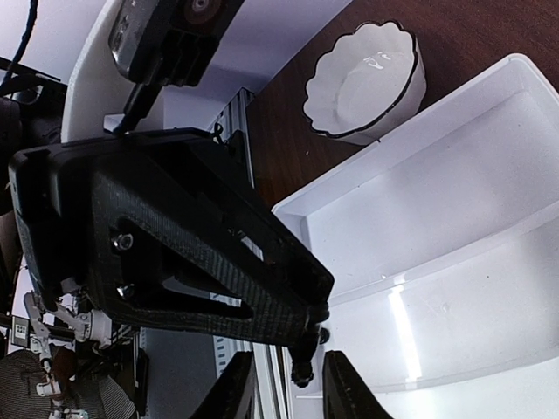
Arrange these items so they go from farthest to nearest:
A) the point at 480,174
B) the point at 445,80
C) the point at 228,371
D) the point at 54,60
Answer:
1. the point at 54,60
2. the point at 445,80
3. the point at 480,174
4. the point at 228,371

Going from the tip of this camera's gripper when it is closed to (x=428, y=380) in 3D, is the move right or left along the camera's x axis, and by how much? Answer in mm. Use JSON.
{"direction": "right", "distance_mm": 102}

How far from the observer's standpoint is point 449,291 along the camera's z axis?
18.3 centimetres

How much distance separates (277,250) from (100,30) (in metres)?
0.099

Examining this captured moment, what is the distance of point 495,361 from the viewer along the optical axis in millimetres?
141

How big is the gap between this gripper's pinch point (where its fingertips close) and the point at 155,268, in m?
0.059

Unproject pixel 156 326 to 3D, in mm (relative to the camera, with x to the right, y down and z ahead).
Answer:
(-45, 42, 93)

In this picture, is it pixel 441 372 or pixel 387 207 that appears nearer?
pixel 441 372

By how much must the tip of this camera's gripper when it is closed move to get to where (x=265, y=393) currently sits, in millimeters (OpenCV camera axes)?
(-23, 153, 195)

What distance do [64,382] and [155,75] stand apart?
3.521ft

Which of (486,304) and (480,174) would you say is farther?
(480,174)

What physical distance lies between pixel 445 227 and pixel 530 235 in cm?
6.6

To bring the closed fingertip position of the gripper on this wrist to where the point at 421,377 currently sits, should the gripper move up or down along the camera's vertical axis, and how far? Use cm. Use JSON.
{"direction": "down", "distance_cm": 7.0}

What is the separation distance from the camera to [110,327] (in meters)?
0.804

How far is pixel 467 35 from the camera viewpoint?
0.215 meters

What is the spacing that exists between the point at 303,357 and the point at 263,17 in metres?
0.480

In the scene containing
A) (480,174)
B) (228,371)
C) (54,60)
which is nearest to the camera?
(228,371)

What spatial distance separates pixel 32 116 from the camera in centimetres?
14.0

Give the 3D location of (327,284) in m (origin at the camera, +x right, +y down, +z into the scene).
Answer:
(0.015, 0.026, 0.096)

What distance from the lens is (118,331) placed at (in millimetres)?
741

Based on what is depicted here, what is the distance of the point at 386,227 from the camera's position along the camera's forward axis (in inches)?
9.44

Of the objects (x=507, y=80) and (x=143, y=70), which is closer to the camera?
(x=143, y=70)

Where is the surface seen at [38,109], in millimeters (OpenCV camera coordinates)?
(-166, -66, 146)

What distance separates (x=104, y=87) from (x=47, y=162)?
0.119ft

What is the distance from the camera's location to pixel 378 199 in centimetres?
25.3

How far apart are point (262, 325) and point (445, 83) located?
10.21 inches

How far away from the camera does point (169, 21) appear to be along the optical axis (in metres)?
0.073
